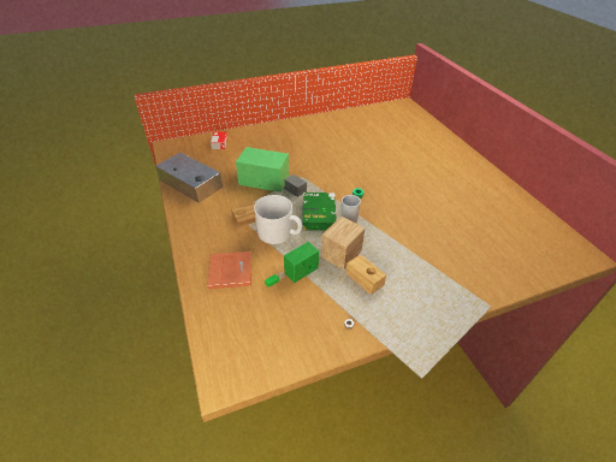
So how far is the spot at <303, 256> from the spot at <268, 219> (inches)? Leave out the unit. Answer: 4.5
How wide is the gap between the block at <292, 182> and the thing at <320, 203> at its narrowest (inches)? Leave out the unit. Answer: 0.7
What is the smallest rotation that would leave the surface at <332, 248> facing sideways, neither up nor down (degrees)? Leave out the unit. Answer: 1
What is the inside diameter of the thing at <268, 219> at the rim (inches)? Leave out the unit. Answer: 3.2
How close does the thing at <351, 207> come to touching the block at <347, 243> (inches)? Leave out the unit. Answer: 1.4
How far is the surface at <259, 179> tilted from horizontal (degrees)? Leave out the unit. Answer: 90
